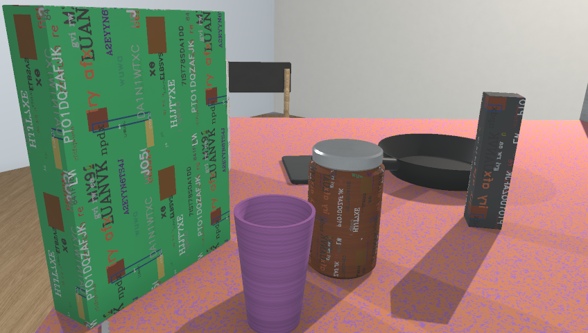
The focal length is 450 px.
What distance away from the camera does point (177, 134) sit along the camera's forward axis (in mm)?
456

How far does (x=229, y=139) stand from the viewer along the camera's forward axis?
0.813 meters

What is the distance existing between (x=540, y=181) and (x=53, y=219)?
779 millimetres

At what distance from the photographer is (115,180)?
1.311 ft

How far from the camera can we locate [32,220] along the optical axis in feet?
7.866

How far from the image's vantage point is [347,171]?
452 millimetres

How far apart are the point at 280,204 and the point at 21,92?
0.236 metres

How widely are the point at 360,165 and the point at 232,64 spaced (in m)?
1.864

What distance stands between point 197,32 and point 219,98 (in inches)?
3.11

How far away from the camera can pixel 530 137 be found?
1113 mm

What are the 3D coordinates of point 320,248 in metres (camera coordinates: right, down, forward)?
(0.029, 0.088, 0.485)

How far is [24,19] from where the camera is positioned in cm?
33.3

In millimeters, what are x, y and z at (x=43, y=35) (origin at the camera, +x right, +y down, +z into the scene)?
(-183, -96, 327)

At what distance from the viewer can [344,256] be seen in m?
0.477

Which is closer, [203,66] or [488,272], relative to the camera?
[203,66]

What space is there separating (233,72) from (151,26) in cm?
185.5

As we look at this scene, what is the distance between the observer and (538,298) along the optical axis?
1.531 feet

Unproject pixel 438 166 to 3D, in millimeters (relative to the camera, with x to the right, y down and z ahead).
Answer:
(279, 1, 864)

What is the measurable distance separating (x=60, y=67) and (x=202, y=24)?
163mm

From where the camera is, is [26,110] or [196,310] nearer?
[26,110]

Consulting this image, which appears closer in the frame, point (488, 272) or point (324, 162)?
point (324, 162)

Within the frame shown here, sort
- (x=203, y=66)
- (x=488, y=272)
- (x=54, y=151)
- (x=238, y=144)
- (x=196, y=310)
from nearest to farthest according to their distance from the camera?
(x=54, y=151), (x=196, y=310), (x=203, y=66), (x=488, y=272), (x=238, y=144)

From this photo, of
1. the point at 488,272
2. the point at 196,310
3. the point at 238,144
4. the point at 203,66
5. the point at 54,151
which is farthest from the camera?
the point at 238,144
